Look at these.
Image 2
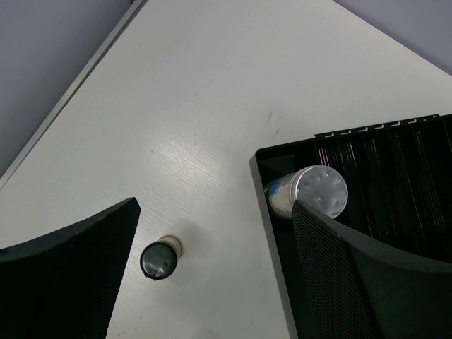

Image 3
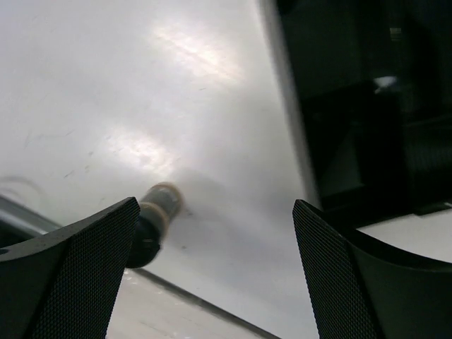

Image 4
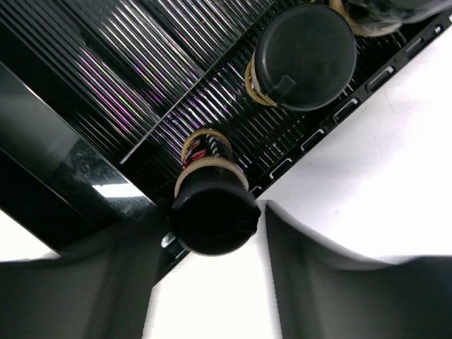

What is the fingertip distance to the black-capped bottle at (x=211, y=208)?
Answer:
1.0 inches
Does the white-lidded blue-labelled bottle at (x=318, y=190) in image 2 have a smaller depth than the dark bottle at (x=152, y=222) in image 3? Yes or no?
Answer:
No
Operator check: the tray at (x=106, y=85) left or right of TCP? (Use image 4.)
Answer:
Left
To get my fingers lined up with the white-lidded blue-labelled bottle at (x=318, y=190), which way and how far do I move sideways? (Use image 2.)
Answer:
Right by 3.9 inches
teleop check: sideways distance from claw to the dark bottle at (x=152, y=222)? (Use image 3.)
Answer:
Left by 1.7 inches
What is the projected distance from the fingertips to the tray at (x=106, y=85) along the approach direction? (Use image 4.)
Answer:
4.0 inches
